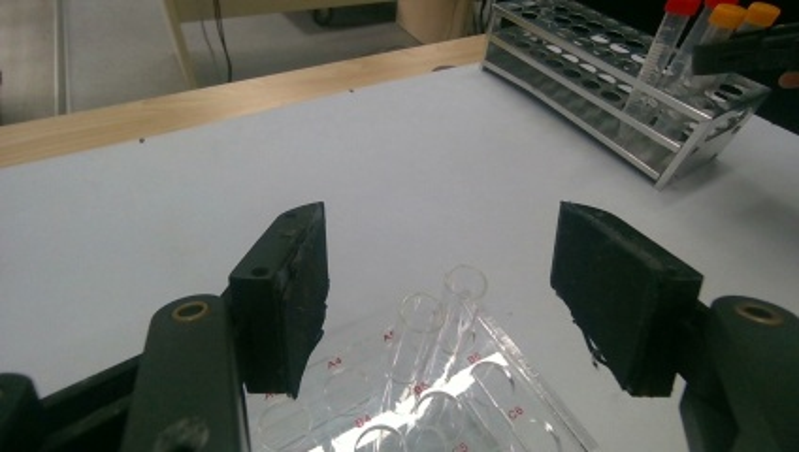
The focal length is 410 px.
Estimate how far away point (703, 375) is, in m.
0.064
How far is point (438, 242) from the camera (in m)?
0.295
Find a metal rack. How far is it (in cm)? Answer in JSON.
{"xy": [573, 78], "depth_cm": 39.4}
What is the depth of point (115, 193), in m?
0.302
